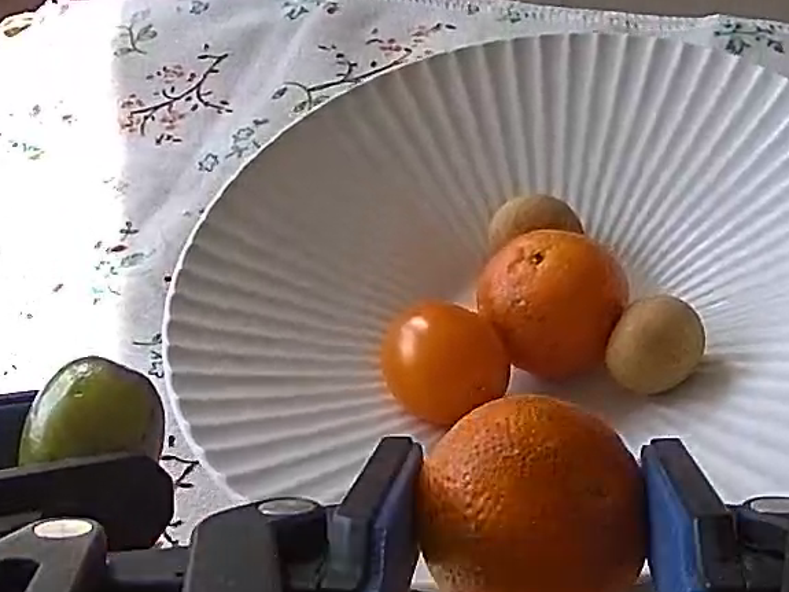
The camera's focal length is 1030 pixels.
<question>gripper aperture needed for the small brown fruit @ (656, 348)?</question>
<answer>2.4 cm.</answer>
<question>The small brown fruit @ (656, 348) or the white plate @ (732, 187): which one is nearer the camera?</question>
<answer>The small brown fruit.</answer>
